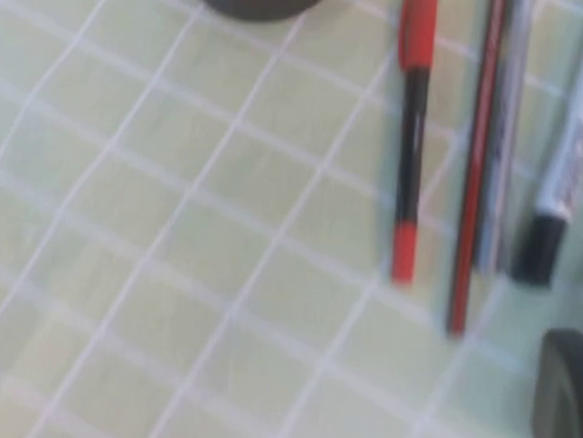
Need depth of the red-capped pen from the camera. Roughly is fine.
32 centimeters
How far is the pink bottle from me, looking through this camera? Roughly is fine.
no pink bottle in view
